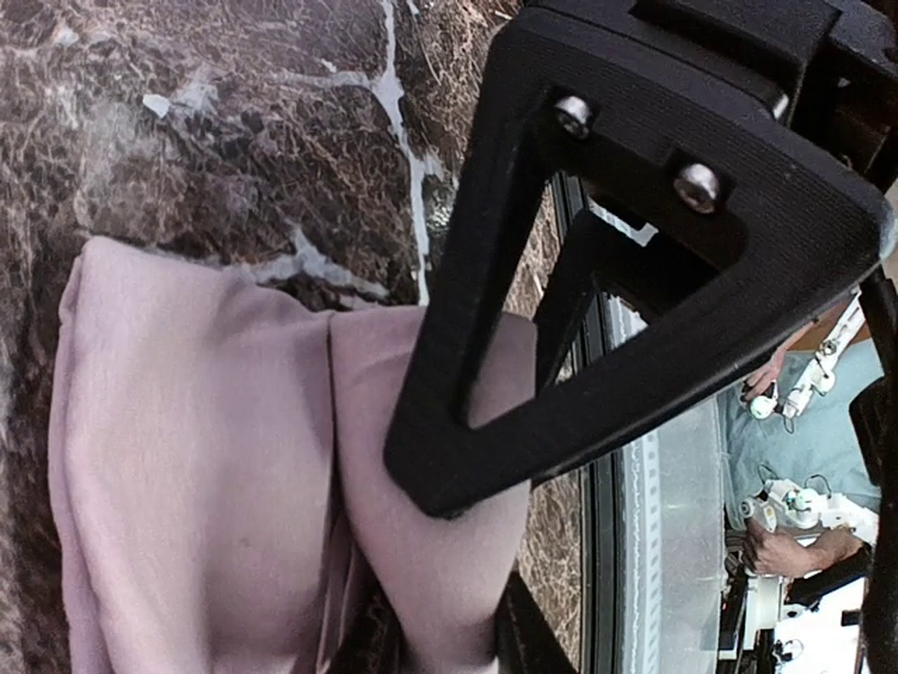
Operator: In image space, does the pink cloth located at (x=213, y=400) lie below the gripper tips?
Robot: No.
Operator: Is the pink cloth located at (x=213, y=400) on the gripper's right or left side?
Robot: Going by the photo, left.
